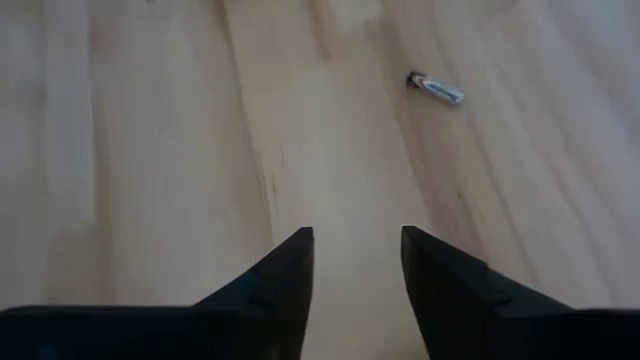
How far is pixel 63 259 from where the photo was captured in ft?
0.868

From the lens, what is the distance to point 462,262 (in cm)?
7.7

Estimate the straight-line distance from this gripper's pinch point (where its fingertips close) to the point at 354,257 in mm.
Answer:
124

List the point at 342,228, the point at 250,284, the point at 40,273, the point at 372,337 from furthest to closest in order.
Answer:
the point at 40,273 > the point at 342,228 > the point at 372,337 > the point at 250,284

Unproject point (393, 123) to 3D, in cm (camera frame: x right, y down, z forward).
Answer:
(5.4, -4.5, 25.0)

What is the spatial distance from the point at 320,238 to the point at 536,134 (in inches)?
6.74

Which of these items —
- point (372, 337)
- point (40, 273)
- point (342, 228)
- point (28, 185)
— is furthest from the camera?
point (28, 185)

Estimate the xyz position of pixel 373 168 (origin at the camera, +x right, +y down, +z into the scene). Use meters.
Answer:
(0.038, -0.010, 0.243)

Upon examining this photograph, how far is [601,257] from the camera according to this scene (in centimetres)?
20.3

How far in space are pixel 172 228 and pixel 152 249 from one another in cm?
2.2

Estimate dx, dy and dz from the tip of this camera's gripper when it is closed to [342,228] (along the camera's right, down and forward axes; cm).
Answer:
(0.4, 1.5, 12.6)

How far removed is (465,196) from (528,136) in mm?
64

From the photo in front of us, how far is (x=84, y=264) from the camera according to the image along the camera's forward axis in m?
0.260

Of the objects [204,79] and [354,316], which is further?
[204,79]

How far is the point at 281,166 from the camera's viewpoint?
256mm

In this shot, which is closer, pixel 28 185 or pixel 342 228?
pixel 342 228

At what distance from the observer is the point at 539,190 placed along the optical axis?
0.721 feet

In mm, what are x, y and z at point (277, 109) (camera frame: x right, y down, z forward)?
(-38, -61, 271)

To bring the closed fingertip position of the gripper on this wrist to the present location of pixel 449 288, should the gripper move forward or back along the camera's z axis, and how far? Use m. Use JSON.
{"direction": "back", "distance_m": 0.038}

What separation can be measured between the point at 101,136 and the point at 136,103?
4.3cm

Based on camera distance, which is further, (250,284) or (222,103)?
(222,103)

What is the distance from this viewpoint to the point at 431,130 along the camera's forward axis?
0.244 metres

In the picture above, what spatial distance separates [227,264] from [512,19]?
29.4 cm

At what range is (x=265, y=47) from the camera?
290 millimetres

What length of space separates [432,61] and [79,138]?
1.049 ft

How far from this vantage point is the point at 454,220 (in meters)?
0.223

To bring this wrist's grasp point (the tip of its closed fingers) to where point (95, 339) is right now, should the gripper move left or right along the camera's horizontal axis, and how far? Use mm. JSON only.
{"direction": "left", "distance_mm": 37}
